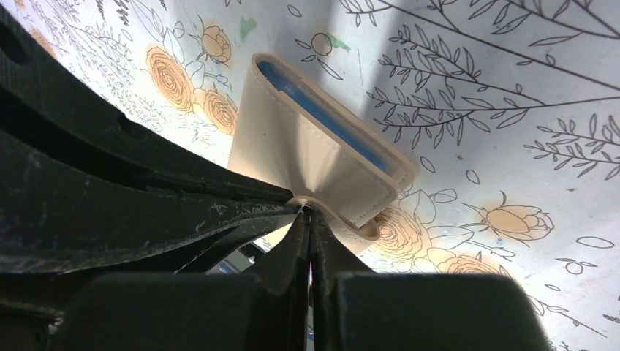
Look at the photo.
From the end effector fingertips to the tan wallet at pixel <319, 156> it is 3.8 centimeters.
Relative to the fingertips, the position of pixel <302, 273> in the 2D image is lower.
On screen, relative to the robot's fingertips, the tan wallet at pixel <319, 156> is higher.
